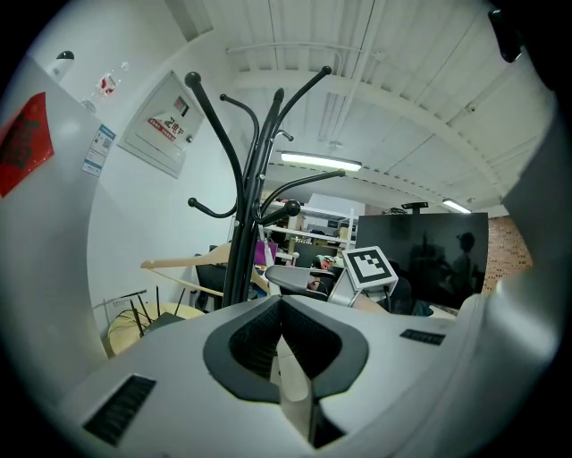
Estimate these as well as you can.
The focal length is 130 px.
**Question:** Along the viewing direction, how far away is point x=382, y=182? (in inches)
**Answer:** Estimated at 100.6 in.

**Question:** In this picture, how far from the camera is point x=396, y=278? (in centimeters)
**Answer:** 14.3 cm, roughly.

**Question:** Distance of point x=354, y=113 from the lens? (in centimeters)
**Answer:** 128.6 cm, roughly.

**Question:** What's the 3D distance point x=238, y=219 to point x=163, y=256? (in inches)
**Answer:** It's about 39.0 in.

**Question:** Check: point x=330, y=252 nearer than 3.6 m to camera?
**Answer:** yes

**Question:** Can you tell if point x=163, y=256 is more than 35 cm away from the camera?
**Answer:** yes

